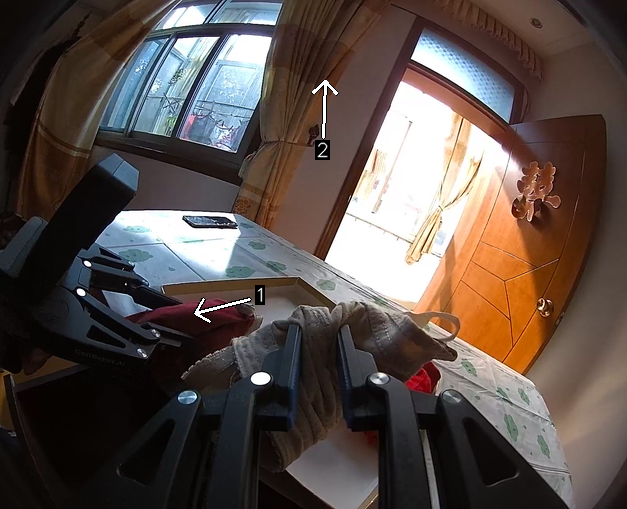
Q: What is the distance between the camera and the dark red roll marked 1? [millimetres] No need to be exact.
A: 174 mm
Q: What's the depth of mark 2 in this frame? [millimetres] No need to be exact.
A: 918 mm
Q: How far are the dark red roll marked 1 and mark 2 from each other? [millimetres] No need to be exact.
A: 1235 mm
